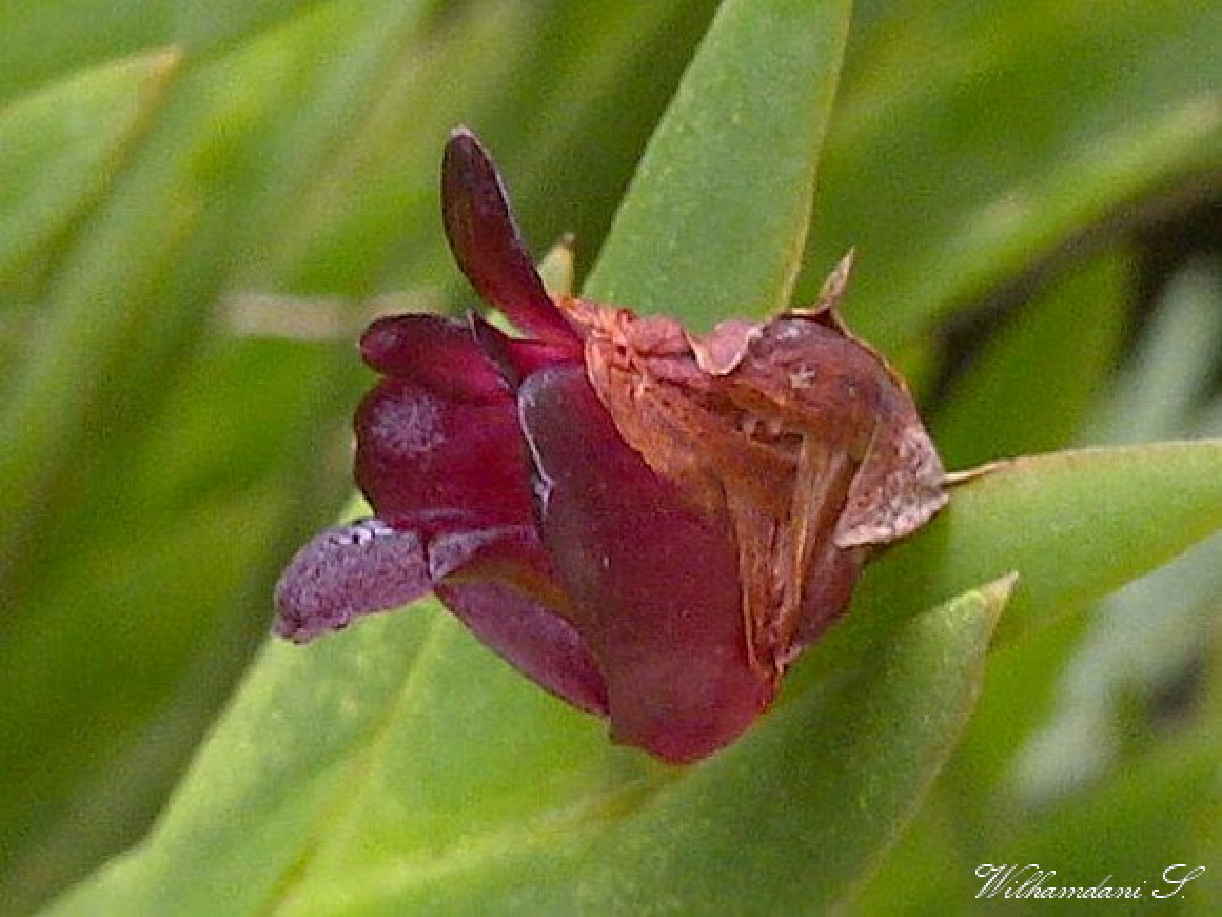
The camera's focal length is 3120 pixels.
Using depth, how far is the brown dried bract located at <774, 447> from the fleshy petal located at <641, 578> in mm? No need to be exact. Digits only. 9
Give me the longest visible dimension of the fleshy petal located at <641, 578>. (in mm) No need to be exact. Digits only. 18
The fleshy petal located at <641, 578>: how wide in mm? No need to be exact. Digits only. 7
